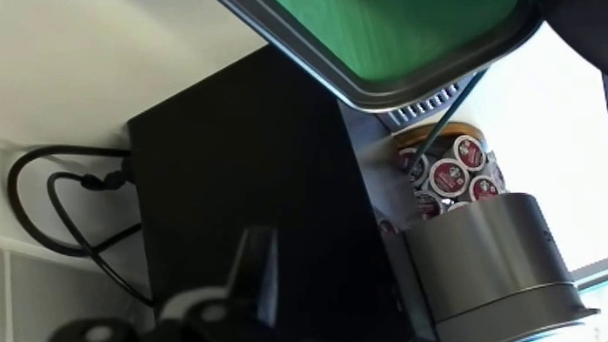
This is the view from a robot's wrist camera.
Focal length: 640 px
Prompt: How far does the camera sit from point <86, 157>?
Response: ~694 millimetres

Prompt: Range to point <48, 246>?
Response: ~658 millimetres

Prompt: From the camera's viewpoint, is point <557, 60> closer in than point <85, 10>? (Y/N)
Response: N

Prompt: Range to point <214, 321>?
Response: ~112 millimetres

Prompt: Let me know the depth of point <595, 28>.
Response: ~274 millimetres

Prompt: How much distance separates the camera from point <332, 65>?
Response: ~337 millimetres

